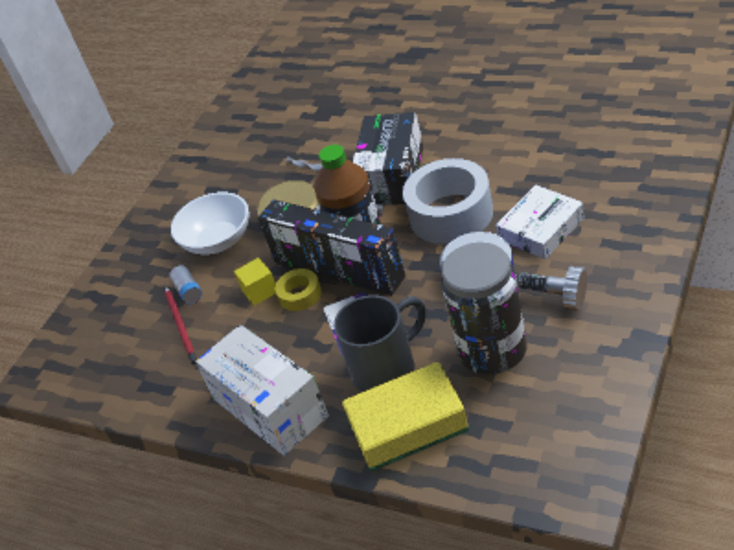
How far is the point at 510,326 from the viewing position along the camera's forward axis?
112.0cm

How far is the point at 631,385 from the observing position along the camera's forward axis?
1118 mm

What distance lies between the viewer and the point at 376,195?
139.5 cm

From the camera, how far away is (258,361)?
1.160 meters

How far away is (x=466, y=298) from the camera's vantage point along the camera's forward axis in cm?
108.8

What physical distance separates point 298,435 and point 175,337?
0.249 meters

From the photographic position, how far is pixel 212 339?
130.0 cm

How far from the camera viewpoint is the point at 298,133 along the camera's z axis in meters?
1.561

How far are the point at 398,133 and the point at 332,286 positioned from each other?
234 millimetres

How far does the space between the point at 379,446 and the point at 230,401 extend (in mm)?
188

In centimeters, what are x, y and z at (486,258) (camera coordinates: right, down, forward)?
(12.3, -1.7, 110.1)

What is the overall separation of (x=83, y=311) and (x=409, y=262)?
0.430m

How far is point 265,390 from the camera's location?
1128 millimetres

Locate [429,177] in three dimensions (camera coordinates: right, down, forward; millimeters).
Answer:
(80, -124, 1363)

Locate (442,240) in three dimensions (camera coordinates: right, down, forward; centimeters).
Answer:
(9.4, -4.3, 132.5)

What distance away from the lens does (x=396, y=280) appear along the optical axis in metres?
1.285
